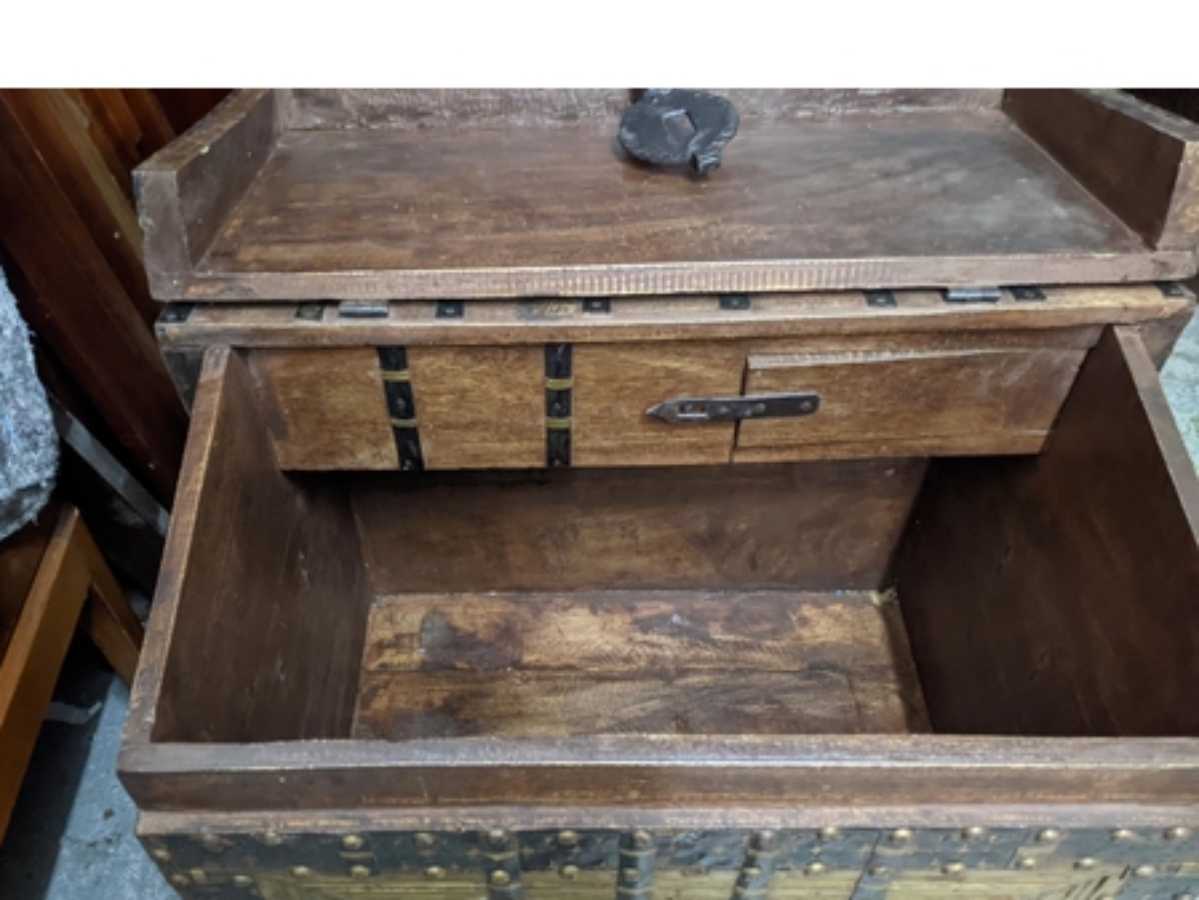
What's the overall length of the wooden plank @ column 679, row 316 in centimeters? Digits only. 71.5
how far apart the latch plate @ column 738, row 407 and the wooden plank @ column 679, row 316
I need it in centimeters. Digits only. 9.4
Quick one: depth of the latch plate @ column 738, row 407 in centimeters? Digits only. 94.0
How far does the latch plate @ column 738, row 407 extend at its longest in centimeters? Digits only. 12.4
